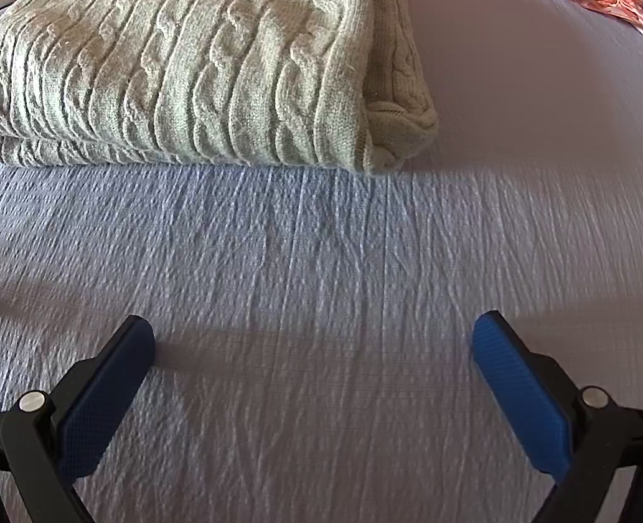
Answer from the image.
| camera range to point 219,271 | 125 millimetres |
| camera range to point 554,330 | 115 millimetres |
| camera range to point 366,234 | 132 millimetres |
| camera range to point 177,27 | 106 millimetres |
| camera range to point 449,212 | 136 millimetres |
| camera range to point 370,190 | 140 millimetres |
